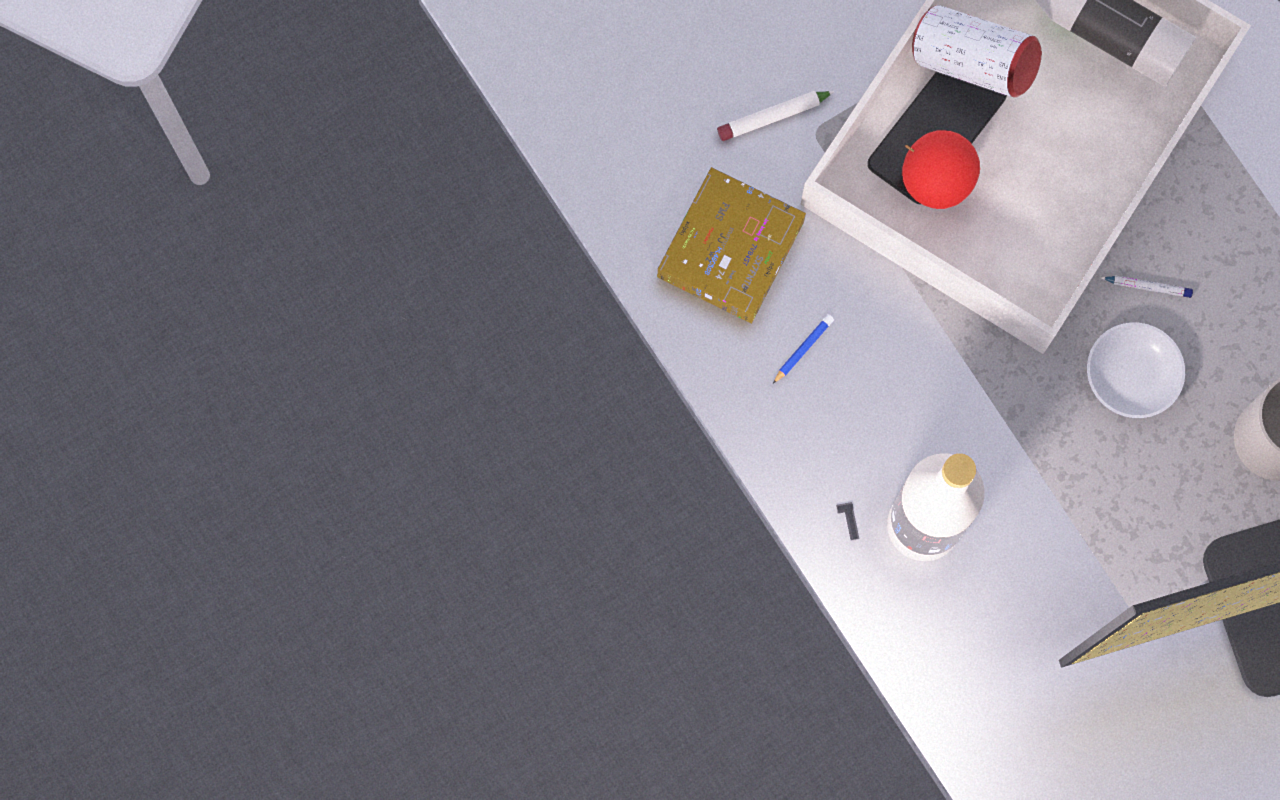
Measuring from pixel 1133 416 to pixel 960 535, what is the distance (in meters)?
0.257

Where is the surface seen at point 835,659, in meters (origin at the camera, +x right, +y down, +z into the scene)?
(0.265, 0.352, 3.529)

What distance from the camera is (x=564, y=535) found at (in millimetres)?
3565

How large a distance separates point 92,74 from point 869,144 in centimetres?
140.4

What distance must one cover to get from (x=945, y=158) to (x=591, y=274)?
1.051 meters

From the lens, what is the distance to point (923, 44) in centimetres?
270.8

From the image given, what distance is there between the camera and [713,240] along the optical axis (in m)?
2.709

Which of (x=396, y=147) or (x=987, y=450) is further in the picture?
(x=396, y=147)

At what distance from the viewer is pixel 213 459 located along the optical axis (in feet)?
11.767

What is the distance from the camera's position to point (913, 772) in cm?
349.7

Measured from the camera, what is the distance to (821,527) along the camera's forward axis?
268.0 cm

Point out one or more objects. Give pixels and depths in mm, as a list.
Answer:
- marker (772, 114): 2760 mm
- bowl (1136, 370): 2712 mm

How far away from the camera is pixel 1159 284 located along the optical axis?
2727 mm

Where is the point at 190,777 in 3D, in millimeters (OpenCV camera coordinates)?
(-604, 507, 3492)

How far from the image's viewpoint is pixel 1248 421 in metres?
2.638

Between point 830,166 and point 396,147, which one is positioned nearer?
point 830,166

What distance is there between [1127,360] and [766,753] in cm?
100.1

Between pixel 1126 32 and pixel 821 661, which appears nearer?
pixel 1126 32
